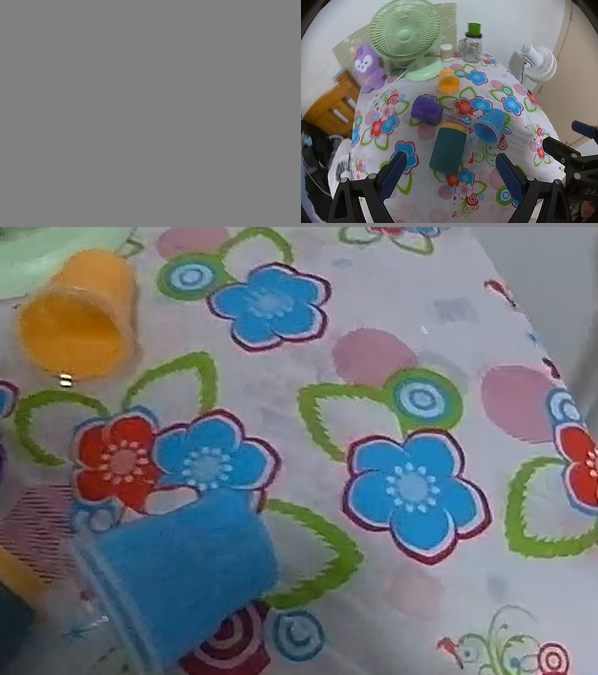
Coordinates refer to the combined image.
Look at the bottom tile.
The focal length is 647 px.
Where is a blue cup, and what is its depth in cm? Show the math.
Position in the image: (181, 578)
Endpoints: (153, 514), (217, 627)
Size in pixels = √((217 - 153)² + (627 - 514)²) = 130 px
Physical size ≈ 5.6 cm
Distance from the camera = focal length · physical size / size in pixels = 647 · 5.6 / 130 = 27.9 cm
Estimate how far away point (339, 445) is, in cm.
36.4
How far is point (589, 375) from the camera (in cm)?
88.4
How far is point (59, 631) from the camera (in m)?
0.32
